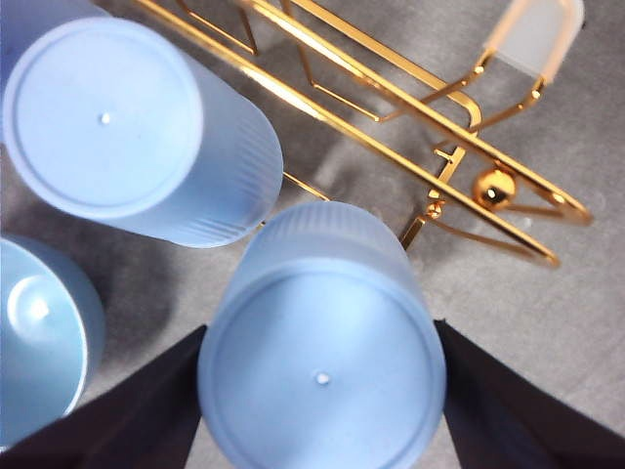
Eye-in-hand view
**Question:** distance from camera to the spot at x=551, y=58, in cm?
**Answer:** 12 cm

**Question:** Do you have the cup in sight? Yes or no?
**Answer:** Yes

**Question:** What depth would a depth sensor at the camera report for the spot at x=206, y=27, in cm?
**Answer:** 26 cm

